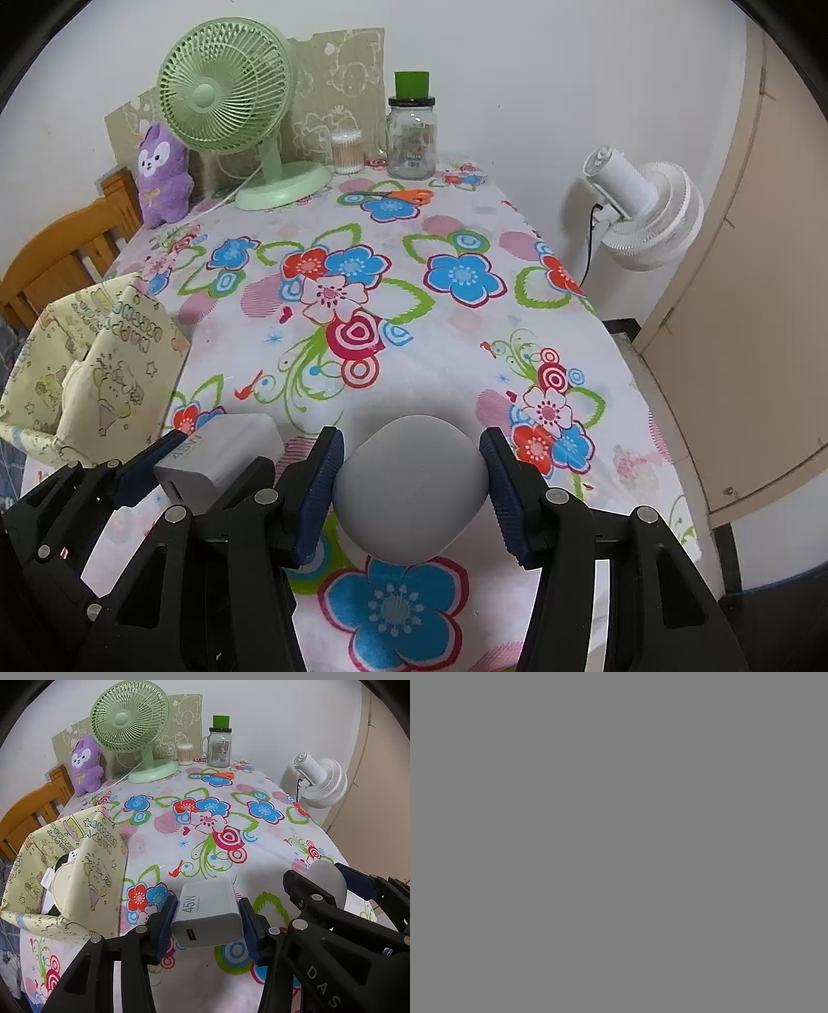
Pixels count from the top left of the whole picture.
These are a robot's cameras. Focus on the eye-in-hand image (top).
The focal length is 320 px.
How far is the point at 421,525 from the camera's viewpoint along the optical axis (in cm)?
9.0

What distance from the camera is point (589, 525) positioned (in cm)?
6.2

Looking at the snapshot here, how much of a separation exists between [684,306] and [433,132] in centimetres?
108.6

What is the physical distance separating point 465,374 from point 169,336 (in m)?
0.254

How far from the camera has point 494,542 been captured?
0.533 ft

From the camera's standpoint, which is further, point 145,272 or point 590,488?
point 145,272

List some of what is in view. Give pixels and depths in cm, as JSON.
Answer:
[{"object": "rounded grey case", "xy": [411, 489], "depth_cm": 9.7}, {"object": "charger", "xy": [217, 461], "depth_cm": 10.7}]

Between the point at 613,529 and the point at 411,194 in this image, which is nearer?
the point at 613,529

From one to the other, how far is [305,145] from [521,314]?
0.526 metres

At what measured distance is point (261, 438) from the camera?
13.1cm

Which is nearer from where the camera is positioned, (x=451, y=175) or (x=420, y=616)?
(x=420, y=616)

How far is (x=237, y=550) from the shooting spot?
54mm

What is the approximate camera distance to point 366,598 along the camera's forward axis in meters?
0.142

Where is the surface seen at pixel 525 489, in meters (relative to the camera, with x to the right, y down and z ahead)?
(0.032, 0.038, 0.080)

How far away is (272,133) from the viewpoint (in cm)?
37.2

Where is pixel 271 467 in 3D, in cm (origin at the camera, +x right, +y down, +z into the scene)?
(-6.3, 5.1, 12.8)

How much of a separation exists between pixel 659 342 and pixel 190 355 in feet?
4.742

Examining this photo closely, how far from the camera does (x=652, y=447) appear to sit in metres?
0.192
